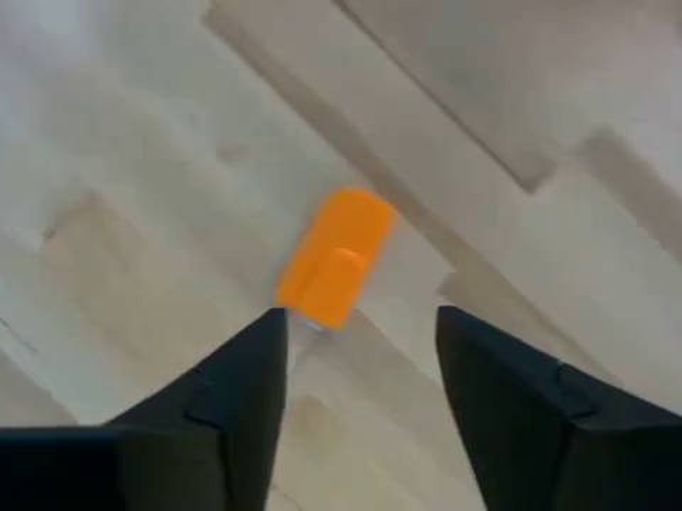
The distance between the lens and the point at (657, 337) is 21 cm.
The point at (36, 156) sits 20 cm from the camera.
From the viewpoint of this photo, the point at (128, 392) is 22 cm away.
The point at (127, 278) has a depth from the camera of 21 cm.
The point at (97, 383) is at a depth of 22 cm.
The distance between the lens and the point at (270, 288) is 21 cm.
